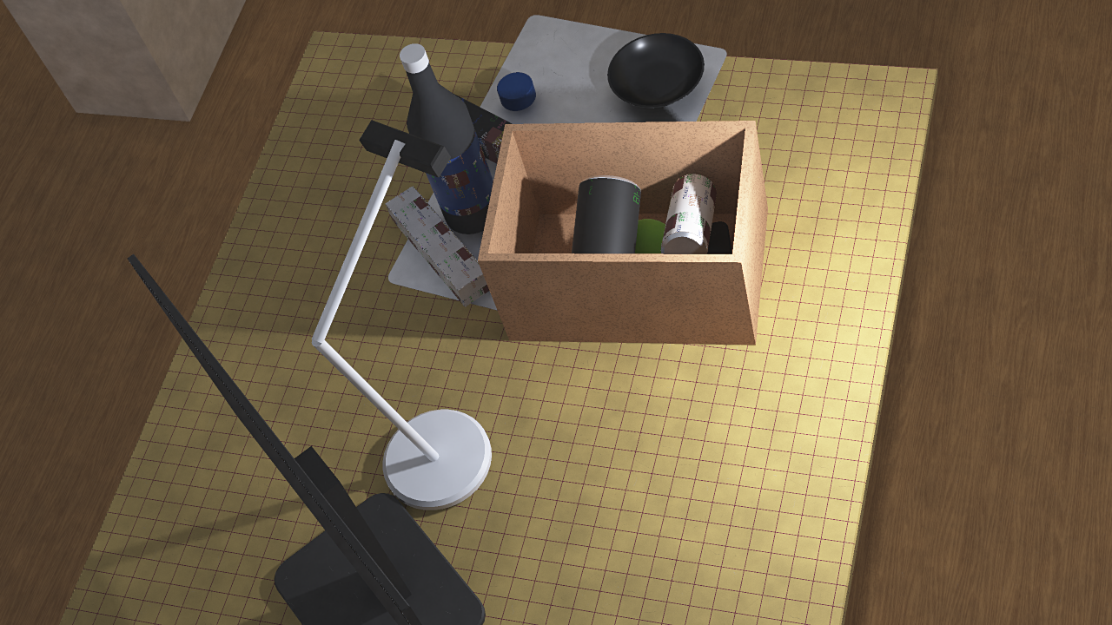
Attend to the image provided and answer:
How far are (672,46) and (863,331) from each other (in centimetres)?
51.2

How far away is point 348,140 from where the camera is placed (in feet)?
7.41

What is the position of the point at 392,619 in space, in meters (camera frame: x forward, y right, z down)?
(1.837, -0.181, 0.340)

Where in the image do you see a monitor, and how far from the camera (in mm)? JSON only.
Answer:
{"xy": [320, 562], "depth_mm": 1895}

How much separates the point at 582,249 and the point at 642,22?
5.522ft

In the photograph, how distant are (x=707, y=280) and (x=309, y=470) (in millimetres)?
502

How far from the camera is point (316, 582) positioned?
6.171 feet

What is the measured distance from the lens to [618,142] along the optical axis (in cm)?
197.5

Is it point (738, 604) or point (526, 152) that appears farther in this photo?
point (526, 152)

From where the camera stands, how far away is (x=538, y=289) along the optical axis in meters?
1.92

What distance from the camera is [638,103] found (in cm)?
217.7

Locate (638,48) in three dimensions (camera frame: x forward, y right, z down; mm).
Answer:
(2225, 110, -354)

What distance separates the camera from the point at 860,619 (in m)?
2.69

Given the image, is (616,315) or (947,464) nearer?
(616,315)

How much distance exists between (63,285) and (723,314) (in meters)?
1.92

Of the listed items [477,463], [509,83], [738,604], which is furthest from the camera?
[509,83]

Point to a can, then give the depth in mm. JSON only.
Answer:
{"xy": [690, 216], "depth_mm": 1911}

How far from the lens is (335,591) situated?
1.87 meters

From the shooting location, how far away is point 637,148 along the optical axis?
1978 mm
